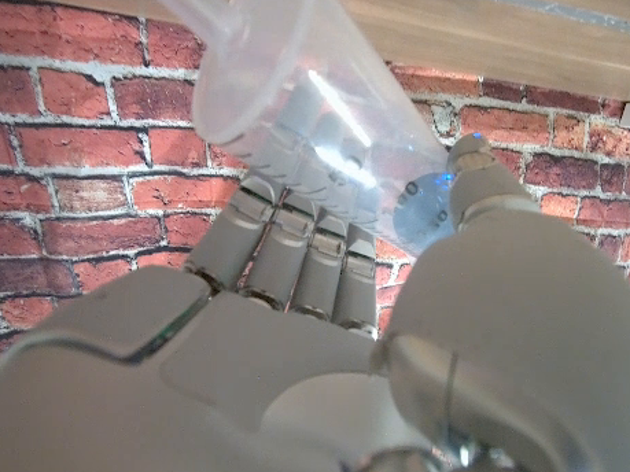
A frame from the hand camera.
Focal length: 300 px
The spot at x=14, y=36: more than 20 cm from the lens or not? yes
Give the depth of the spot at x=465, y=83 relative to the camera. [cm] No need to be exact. 55 cm
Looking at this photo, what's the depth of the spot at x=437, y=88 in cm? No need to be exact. 54 cm
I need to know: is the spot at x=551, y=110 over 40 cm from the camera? yes
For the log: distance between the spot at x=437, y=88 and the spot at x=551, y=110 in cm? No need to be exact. 24 cm
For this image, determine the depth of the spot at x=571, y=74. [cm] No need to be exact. 47 cm
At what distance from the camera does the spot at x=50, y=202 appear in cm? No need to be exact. 53 cm
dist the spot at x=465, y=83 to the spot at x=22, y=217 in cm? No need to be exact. 79 cm
